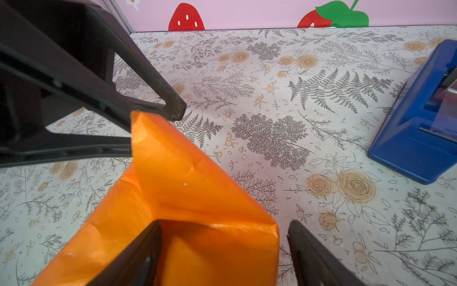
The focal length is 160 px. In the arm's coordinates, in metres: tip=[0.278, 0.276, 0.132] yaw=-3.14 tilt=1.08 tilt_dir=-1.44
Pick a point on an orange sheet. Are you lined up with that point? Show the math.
Orange sheet: pixel (221, 240)
Where the gripper would land, going straight down: (224, 230)
Gap right in the picture ≈ 0.002 m
Gap up in the picture ≈ -0.005 m
Picture right, in the arm's axes = (cos(yaw), sin(yaw)) = (cos(-3.14), sin(-3.14)) = (-1.000, -0.002)
Picture up, in the arm's axes = (-sin(yaw), cos(yaw)) = (0.002, -1.000)
Move = gap right × picture right + gap up × picture up = 0.002 × (-1.000, -0.002) + (-0.005) × (0.002, -1.000) = (-0.002, 0.005) m
Target = tip + move = (0.278, 0.276) + (-0.002, 0.005) = (0.276, 0.281) m
Length of the move = √((-0.002)² + 0.005²) = 0.005 m
Lined up (within 0.02 m)? 0.005 < 0.02, so yes
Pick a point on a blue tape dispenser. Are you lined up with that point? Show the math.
Blue tape dispenser: pixel (414, 144)
Where the gripper would land, going straight down: (224, 230)
Gap right in the picture ≈ 0.183 m
Gap up in the picture ≈ 0.076 m
Picture right, in the arm's axes = (cos(yaw), sin(yaw)) = (cos(-3.14), sin(-3.14)) = (-1.000, -0.002)
Picture up, in the arm's axes = (-sin(yaw), cos(yaw)) = (0.002, -1.000)
Move = gap right × picture right + gap up × picture up = 0.183 × (-1.000, -0.002) + 0.076 × (0.002, -1.000) = (-0.183, -0.076) m
Target = tip + move = (0.278, 0.276) + (-0.183, -0.076) = (0.095, 0.200) m
Length of the move = √((-0.183)² + (-0.076)²) = 0.198 m
Lined up (within 0.02 m)? 0.198 ≥ 0.02, so no
